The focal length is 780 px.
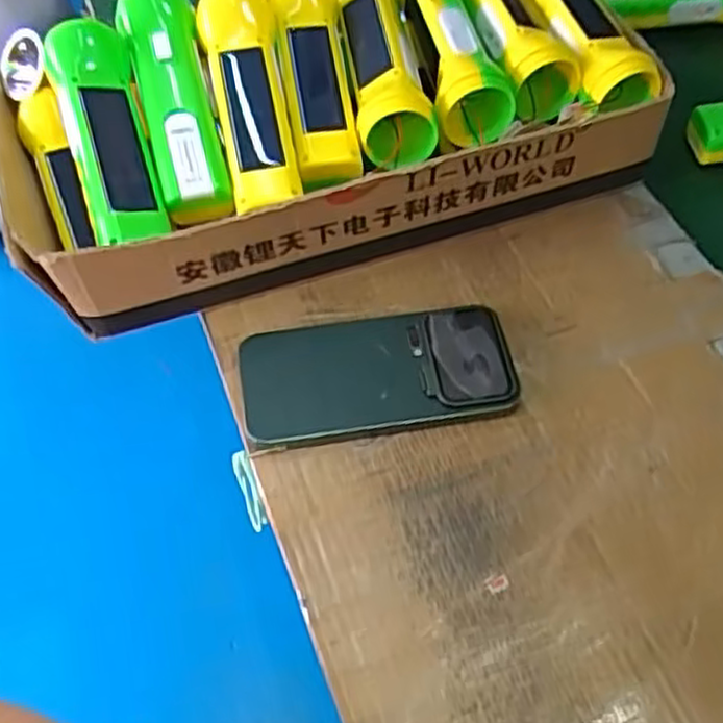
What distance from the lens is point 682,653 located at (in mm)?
375

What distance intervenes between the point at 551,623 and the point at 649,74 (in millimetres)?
359

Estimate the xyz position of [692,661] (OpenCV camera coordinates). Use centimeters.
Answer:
(16.6, 15.1, 37.3)

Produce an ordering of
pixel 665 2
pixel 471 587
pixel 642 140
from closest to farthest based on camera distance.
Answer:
pixel 471 587
pixel 642 140
pixel 665 2

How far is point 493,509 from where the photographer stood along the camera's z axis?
0.427 meters

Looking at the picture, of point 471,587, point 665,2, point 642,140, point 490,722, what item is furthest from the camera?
point 665,2

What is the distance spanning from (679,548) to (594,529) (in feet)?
0.153

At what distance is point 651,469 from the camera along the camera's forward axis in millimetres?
435

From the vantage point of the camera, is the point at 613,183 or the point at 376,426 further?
the point at 613,183

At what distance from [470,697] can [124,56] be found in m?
0.438

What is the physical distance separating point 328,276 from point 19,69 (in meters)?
0.246

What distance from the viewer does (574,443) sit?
1.483ft

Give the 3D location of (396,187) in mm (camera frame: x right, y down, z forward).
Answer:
(22, -106, 481)

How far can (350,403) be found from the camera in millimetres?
454

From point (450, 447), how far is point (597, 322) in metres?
0.137

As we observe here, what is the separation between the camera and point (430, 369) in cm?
46.7

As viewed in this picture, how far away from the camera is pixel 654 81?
0.518 metres

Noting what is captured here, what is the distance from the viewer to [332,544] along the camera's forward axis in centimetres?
41.8

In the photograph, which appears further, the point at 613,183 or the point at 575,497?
the point at 613,183

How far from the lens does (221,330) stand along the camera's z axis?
1.651 ft

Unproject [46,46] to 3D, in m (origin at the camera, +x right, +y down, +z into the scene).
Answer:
(-0.198, -0.198, 0.515)

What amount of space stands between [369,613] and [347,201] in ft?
0.790

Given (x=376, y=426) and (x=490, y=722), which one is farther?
(x=376, y=426)
